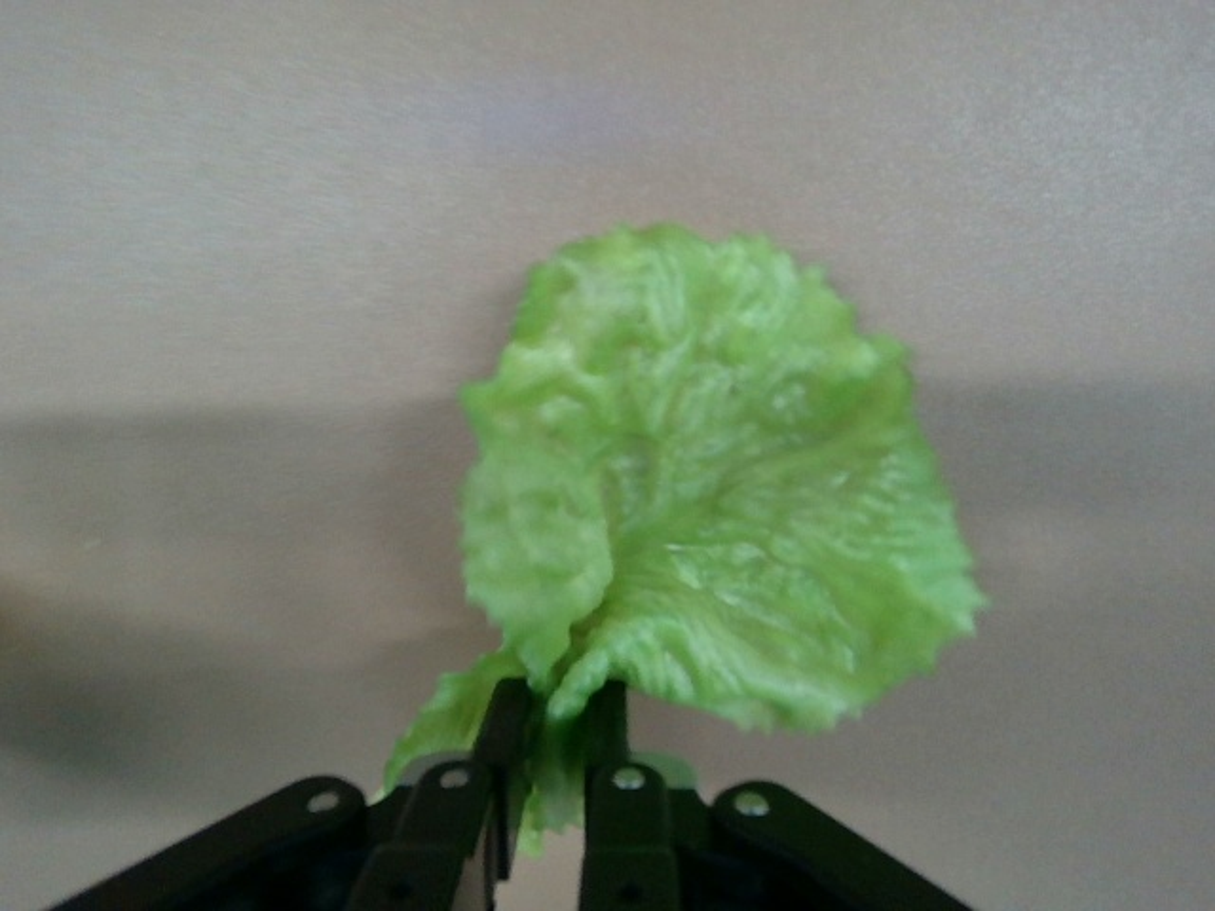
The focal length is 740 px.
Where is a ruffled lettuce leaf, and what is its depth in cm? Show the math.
Location: (703, 501)
Opposite edges: (527, 287), (702, 709)
Apparent size = √((702 − 527)² + (709 − 287)²) = 457 px
True size ≈ 9.7 cm
Depth = focal length × true size ÷ apparent size = 740 × 9.7 ÷ 457 = 15.7 cm
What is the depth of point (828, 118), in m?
0.16
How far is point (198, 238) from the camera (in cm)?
16.6
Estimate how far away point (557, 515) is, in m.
0.15
